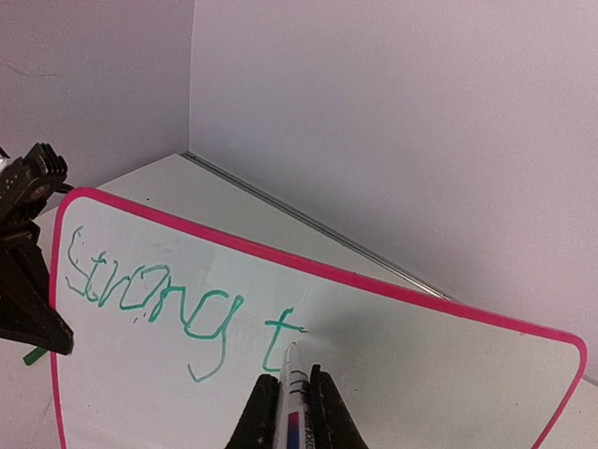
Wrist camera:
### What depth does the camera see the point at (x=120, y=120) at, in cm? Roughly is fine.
Depth: 61 cm.

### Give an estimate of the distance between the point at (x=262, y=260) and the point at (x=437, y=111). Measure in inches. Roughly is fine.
Estimated: 15 in.

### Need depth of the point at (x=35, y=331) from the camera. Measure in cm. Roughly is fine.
The depth is 17 cm.

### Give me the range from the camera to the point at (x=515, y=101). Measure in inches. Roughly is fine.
13 in from the camera.

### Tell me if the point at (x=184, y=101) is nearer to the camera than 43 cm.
No.

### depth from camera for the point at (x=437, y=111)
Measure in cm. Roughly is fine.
Looks like 42 cm.

